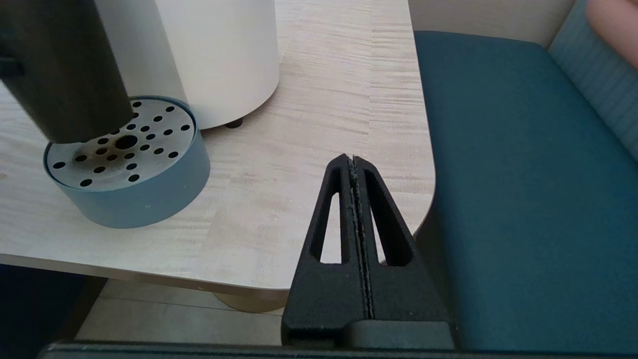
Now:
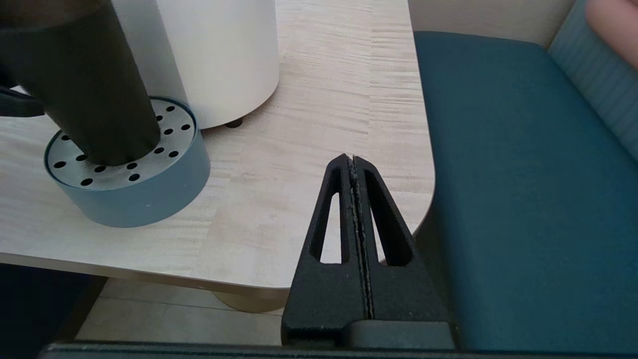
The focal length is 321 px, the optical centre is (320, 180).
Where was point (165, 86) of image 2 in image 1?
[164, 86]
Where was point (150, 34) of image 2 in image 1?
[149, 34]
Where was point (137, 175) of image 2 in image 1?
[137, 176]
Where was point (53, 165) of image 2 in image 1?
[52, 166]
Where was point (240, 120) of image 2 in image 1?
[240, 121]
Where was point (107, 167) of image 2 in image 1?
[107, 168]
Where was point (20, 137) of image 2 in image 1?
[19, 138]
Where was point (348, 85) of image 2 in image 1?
[348, 85]
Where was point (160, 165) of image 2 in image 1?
[159, 166]
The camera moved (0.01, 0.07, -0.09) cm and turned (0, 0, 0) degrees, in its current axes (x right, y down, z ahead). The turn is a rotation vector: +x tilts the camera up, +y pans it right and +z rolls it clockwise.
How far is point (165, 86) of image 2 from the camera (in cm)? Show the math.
In image 1: (164, 86)
Lens distortion: small
Without the rotation = (164, 86) rotated by (0, 0, 0) degrees = (164, 86)
Shift in x = 164 - 165 = -1 px, too small to triangulate
Estimated depth ≈ 29.4 cm
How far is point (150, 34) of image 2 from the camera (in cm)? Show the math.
In image 1: (149, 34)
Lens distortion: small
Without the rotation = (149, 34) rotated by (0, 0, 0) degrees = (149, 34)
Shift in x = 149 - 150 = -1 px, too small to triangulate
Estimated depth ≈ 25.7 cm
